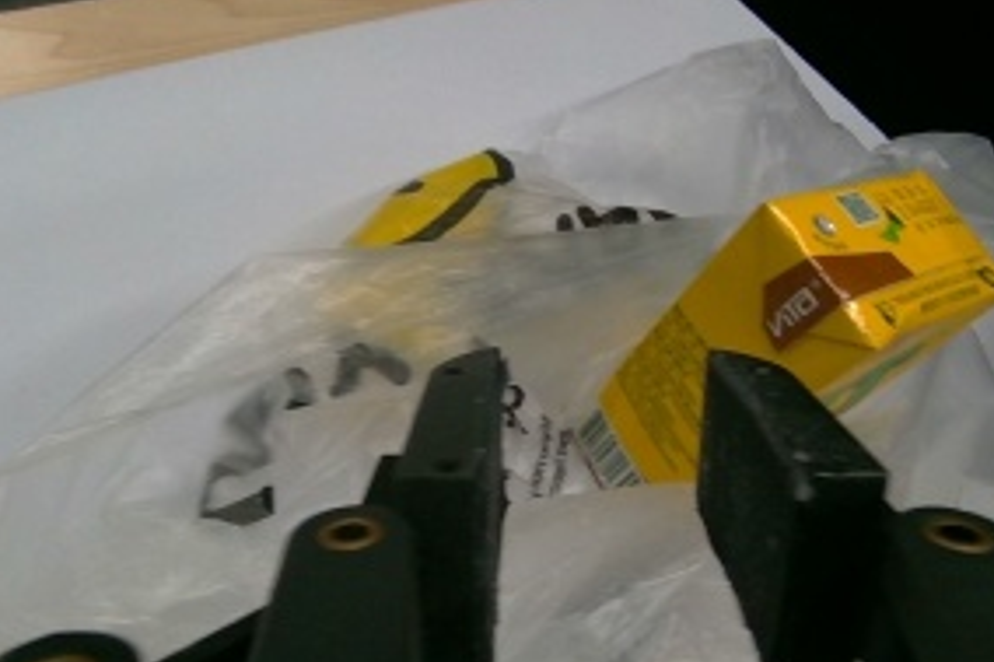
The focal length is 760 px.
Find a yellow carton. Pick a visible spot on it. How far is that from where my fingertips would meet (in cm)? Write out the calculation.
Where the fingertips would meet: at (596, 416), depth ≈ 11.2 cm
Yellow carton: at (855, 271), depth ≈ 16.0 cm
Ahead = object depth - fingertip depth = 16.0 - 11.2 = 4.8 cm
Right of the fingertips ≈ 5.9 cm
Down from the fingertips ≈ -3.0 cm
Straight-line distance = √(ahead² + right² + down²) = √(4.8² + 5.9² + (-3.0)²) = 8.2 cm
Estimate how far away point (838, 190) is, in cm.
17.3
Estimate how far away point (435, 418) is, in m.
0.094
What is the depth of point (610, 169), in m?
0.288
